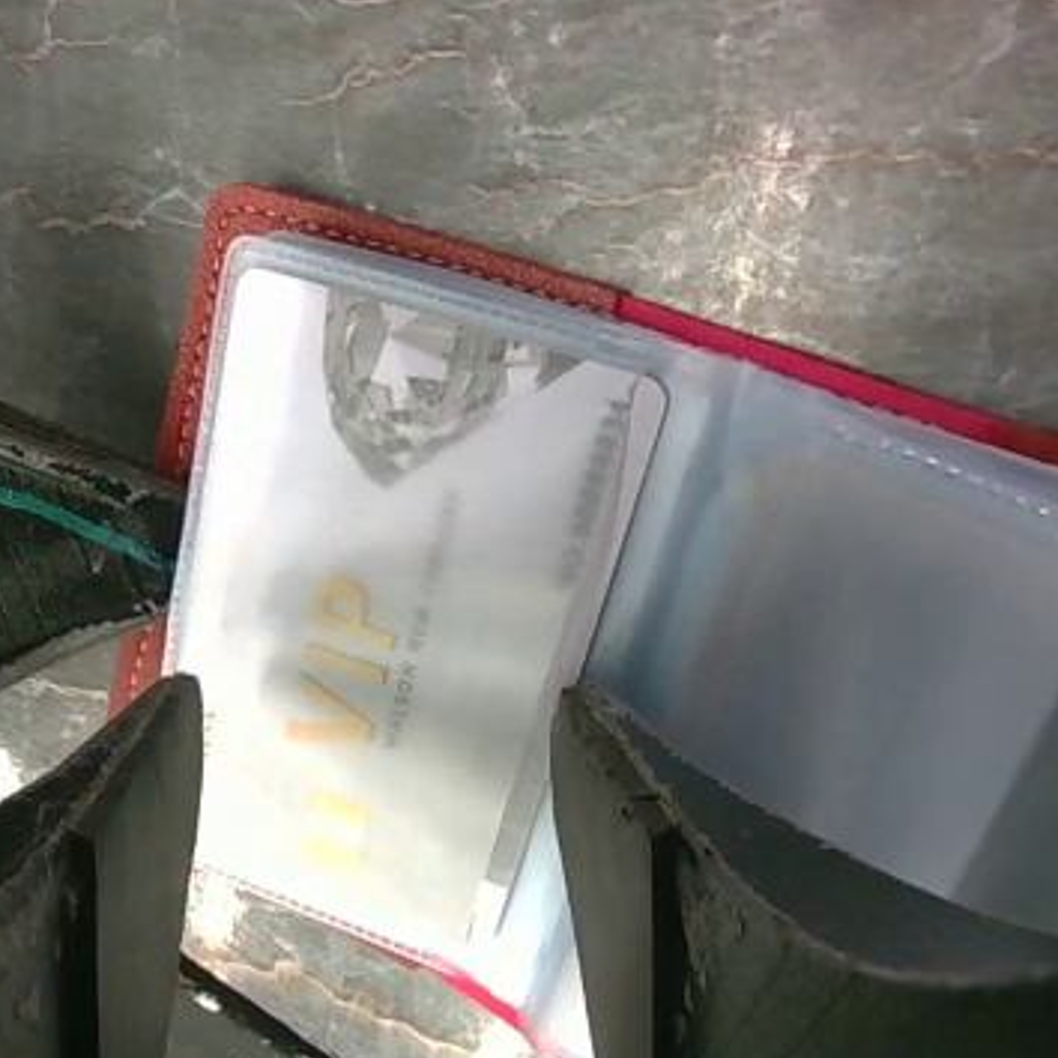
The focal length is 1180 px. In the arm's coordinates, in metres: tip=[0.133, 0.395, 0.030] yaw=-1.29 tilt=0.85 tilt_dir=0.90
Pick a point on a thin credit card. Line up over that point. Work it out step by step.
Thin credit card: at (416, 482)
Going straight down, the gripper lands at: (417, 683)
Offset right in the image ≈ 0.001 m
Offset up in the image ≈ 0.028 m
Image right, in the arm's axes = (cos(yaw), sin(yaw)) = (cos(-1.29), sin(-1.29)) = (0.277, -0.961)
Image up, in the arm's axes = (-sin(yaw), cos(yaw)) = (0.961, 0.277)
Move = offset right × image right + offset up × image up = 0.001 × (0.277, -0.961) + 0.028 × (0.961, 0.277) = (0.027, 0.007) m
Target = tip + move = (0.133, 0.395) + (0.027, 0.007) = (0.160, 0.402) m
Length of the move = √(0.027² + 0.007²) = 0.028 m
Lined up to begin with (within 0.02 m)? 0.028 ≥ 0.02, so no
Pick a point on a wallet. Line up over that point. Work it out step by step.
Wallet: at (1035, 667)
Going straight down, the gripper lands at: (417, 683)
Offset right in the image ≈ 0.072 m
Offset up in the image ≈ 0.011 m
Image right, in the arm's axes = (cos(yaw), sin(yaw)) = (cos(-1.29), sin(-1.29)) = (0.277, -0.961)
Image up, in the arm's axes = (-sin(yaw), cos(yaw)) = (0.961, 0.277)
Move = offset right × image right + offset up × image up = 0.072 × (0.277, -0.961) + 0.011 × (0.961, 0.277) = (0.031, -0.066) m
Target = tip + move = (0.133, 0.395) + (0.031, -0.066) = (0.164, 0.329) m
Length of the move = √(0.031² + (-0.066)²) = 0.073 m
Lined up to begin with (within 0.02 m)? 0.073 ≥ 0.02, so no
